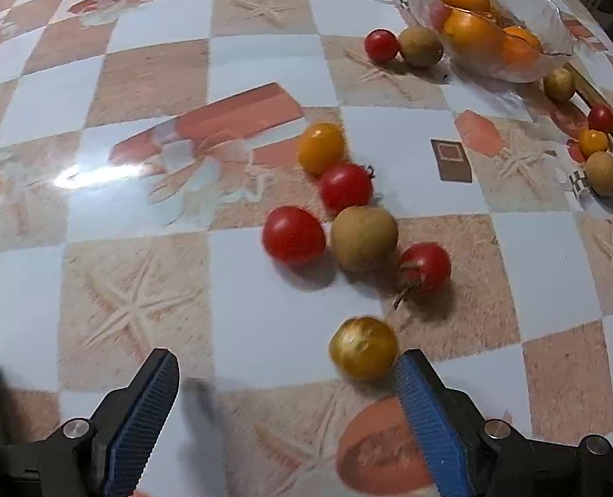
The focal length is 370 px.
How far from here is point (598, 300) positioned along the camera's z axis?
15.7 centimetres

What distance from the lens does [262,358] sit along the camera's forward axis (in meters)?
0.13

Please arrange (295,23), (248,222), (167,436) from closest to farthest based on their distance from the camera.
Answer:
1. (167,436)
2. (248,222)
3. (295,23)

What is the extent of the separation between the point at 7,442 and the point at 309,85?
223 millimetres

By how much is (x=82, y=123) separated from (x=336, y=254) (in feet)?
0.47

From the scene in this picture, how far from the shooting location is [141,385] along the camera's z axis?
0.285 feet

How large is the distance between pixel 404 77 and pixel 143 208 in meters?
0.16

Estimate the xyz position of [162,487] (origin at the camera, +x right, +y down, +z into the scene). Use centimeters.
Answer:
(-5.2, 8.8, 10.8)

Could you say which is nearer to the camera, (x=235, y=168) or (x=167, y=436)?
(x=167, y=436)

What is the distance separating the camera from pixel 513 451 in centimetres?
6.2

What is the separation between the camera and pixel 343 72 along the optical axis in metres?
0.19

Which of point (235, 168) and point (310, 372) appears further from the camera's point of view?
point (235, 168)

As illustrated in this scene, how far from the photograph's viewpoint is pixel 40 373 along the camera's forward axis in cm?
11.6

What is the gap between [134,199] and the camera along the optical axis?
5.81 inches

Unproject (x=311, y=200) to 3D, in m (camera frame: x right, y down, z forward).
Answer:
(0.002, -0.020, 0.156)

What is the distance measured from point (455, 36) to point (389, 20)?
55mm

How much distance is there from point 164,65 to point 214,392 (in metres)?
0.17

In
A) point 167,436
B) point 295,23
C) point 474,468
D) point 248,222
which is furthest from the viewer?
point 295,23

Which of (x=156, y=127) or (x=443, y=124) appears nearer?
(x=156, y=127)

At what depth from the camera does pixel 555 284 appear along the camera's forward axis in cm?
15.6

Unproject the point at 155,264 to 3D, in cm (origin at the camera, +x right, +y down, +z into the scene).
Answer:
(-5.9, 0.6, 13.9)

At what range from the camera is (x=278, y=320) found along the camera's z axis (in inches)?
5.37

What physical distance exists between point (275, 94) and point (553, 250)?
0.17m
